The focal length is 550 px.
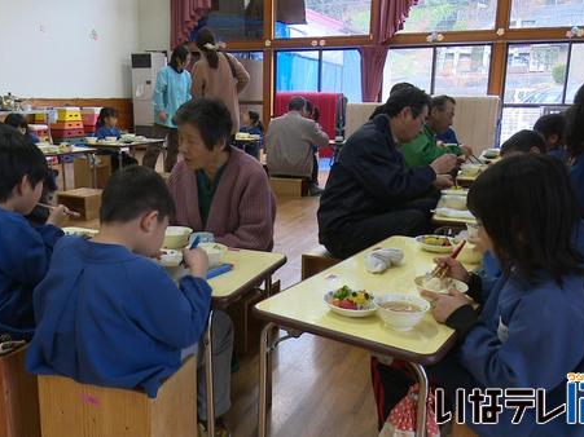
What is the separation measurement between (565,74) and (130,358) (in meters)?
9.47

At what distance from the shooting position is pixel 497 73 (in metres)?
9.36

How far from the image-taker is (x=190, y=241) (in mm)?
2001

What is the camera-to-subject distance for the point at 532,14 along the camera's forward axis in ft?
29.6

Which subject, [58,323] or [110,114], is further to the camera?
[110,114]

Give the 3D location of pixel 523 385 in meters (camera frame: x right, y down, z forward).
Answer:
(0.52, 0.38, 1.28)

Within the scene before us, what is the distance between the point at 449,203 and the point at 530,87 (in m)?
7.39

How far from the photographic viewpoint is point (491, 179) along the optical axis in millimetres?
1337

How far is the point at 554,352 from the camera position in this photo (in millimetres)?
1232

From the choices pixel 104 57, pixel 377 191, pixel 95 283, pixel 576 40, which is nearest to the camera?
pixel 95 283

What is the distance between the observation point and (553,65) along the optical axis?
9.13 metres

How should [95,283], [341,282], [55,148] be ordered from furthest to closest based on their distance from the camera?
[55,148] → [341,282] → [95,283]

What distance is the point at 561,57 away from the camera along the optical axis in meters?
9.07

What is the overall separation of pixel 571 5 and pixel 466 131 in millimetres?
3605

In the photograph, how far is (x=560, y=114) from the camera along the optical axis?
12.7 ft

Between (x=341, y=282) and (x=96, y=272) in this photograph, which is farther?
(x=341, y=282)

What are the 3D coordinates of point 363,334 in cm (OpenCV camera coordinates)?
(17, 28, 135)

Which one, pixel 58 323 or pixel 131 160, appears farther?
pixel 131 160

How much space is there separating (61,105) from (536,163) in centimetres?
1004

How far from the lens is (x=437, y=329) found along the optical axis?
140 centimetres

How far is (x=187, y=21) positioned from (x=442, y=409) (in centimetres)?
1122

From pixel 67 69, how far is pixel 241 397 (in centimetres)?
932

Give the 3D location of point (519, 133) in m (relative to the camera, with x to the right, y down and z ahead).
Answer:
(1.33, -0.50, 3.30)
